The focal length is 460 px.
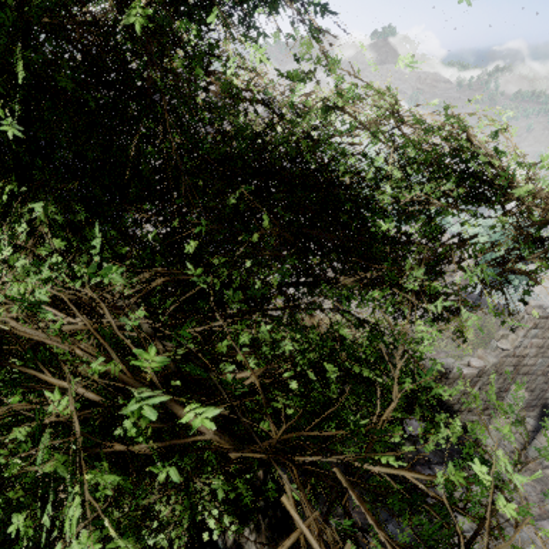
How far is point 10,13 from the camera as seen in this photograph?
2.10 meters

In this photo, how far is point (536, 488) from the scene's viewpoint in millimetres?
14881

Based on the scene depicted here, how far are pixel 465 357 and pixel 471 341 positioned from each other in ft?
9.72

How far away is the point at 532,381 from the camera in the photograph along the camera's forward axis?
18.7 meters

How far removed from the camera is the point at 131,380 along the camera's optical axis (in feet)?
5.03

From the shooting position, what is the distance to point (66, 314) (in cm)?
270

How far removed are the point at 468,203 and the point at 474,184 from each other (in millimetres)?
179

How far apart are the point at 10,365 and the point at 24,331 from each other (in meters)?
0.23

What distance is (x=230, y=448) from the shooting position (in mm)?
1654

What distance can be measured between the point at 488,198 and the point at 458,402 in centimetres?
1478

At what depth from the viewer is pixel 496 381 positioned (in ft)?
57.5

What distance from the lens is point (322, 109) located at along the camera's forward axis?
4.38 metres

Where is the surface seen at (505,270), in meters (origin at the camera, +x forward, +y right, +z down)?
(3.14, 1.55, -0.02)

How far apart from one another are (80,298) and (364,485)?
2.15 metres

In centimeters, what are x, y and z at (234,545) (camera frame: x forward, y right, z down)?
(618, -58, 383)

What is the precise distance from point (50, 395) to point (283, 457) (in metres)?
0.86

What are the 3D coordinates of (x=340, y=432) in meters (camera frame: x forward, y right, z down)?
(1.89, 0.27, 0.67)

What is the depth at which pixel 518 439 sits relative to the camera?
1730 cm
